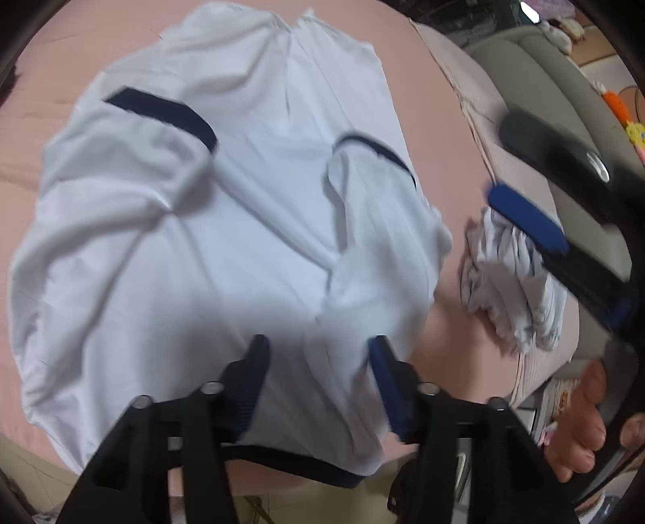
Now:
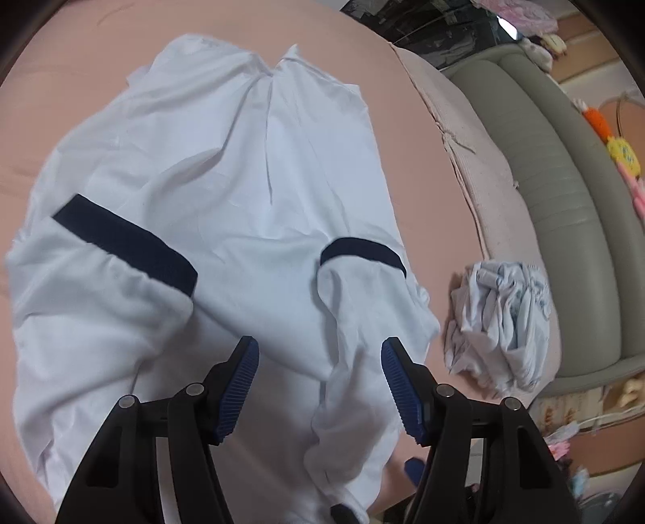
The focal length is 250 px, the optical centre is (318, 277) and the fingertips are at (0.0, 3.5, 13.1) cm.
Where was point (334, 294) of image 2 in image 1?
[343, 175]
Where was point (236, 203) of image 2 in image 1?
[257, 116]
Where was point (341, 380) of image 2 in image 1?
[348, 258]
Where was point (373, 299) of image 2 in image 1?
[382, 191]
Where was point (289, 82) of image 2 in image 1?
[307, 36]
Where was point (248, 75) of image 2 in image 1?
[269, 29]
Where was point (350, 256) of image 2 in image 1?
[358, 143]
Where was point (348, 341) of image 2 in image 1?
[355, 213]
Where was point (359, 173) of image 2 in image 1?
[372, 108]
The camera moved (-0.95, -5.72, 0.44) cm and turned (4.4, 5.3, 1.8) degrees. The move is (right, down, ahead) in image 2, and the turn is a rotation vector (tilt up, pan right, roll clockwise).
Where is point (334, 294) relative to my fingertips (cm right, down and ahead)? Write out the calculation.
Same point in image 1: (343, 175)
Lens distortion: small
Without the rotation = (343, 175) rotated by (-4.4, -5.3, -1.8) degrees = (317, 197)
Disparity in y = 197 − 294 = -97 px
Pixels from centre = 197 − 277 = -80 px
Depth = (focal length × move down − pixels from centre × move ahead) / disparity = (250 × (-5.72) − (-80) × 0.44) / (-97) = (-1430 − (-35.2)) / (-97) = -1394.8 / (-97) = 14.4 cm
Right of the camera = (x − centre x) × depth / focal length = (334 − 318) × 14.4 / 250 = 0.9 cm
Down from the camera = (y − centre y) × depth / focal length = (294 − 277) × 14.4 / 250 = 1.0 cm
From the fingertips = (right, down, depth) − fingertips = (0.9, 1.0, 14.4) − (0.0, 3.5, 13.1) = (0.9, -2.5, 1.3) cm
Is that point where the fingertips would close? no
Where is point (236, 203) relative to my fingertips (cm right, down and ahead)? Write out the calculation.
Same point in image 1: (257, 116)
Lens distortion: too large to triangulate
Depth ≈ 14.5 cm
Right of the camera ≈ -5.1 cm
Down from the camera ≈ -4.6 cm
From the fingertips = (right, down, depth) − fingertips = (-5.1, -4.6, 14.5) − (0.0, 3.5, 13.1) = (-5.1, -8.1, 1.4) cm
Is that point where the fingertips would close? no
